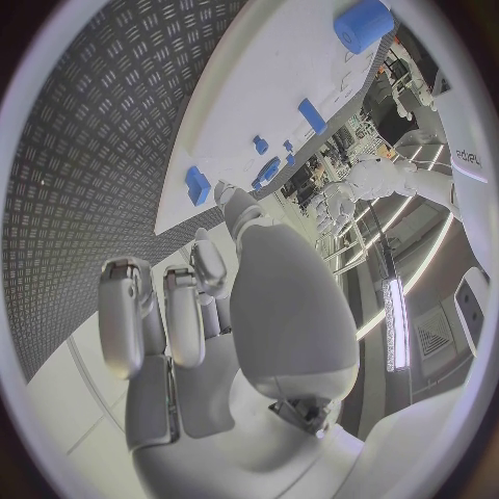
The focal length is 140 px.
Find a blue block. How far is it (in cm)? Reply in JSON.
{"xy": [198, 184], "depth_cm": 12.5}
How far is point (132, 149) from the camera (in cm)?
7.1
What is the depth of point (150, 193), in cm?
11.9
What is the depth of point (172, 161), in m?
0.104
